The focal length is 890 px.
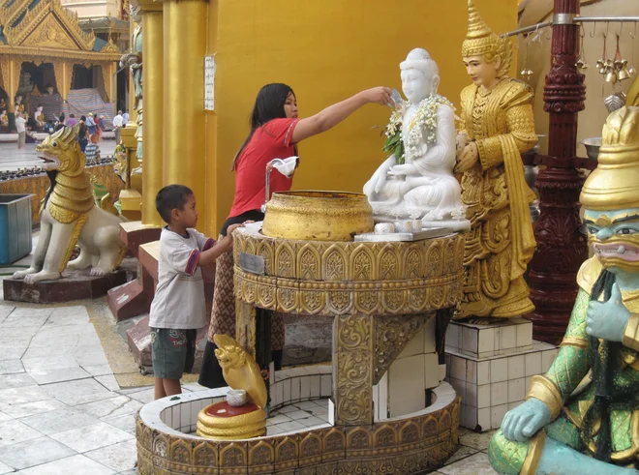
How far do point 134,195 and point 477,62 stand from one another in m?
7.34

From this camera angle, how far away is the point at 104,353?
6.81 m

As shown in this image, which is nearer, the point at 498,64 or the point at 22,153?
the point at 498,64

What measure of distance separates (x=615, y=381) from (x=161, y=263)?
8.20 feet

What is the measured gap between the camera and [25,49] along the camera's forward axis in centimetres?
2489

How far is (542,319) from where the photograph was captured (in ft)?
19.5

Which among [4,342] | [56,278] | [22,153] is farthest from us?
[22,153]

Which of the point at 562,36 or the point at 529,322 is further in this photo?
the point at 562,36

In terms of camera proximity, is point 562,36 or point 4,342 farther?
point 4,342

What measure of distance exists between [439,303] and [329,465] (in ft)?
2.87

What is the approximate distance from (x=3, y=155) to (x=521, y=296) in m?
20.2

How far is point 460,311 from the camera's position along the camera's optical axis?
4.81 meters

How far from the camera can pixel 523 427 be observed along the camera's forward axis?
10.5ft

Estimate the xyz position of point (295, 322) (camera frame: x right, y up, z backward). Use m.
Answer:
(-0.17, -0.60, -6.22)

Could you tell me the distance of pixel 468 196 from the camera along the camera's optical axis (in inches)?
189

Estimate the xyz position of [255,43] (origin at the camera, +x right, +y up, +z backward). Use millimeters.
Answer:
(-472, 1426, -6484)

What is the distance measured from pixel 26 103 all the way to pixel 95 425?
22.5m

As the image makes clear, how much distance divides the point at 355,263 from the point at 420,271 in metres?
0.32

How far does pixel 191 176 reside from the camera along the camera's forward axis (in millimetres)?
7137

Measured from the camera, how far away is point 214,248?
15.2 ft

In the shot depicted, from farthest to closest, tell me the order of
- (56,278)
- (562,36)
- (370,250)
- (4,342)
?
(56,278), (4,342), (562,36), (370,250)

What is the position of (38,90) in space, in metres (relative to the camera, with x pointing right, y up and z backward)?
(-8.28, 4.33, -26.06)

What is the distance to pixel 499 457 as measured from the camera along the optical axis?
3312 mm
